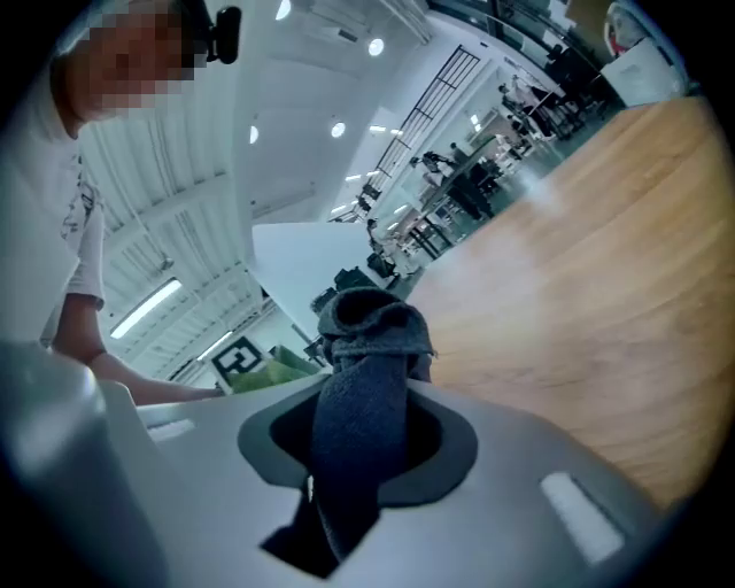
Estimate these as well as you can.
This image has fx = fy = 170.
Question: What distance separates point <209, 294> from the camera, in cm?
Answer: 261.7 cm

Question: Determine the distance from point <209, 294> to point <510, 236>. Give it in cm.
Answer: 398.5 cm

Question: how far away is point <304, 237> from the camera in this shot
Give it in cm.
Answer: 430.5 cm

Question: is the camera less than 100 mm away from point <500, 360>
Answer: no

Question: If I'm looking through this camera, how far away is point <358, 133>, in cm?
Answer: 552.9 cm

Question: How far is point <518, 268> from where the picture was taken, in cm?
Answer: 25.2 cm

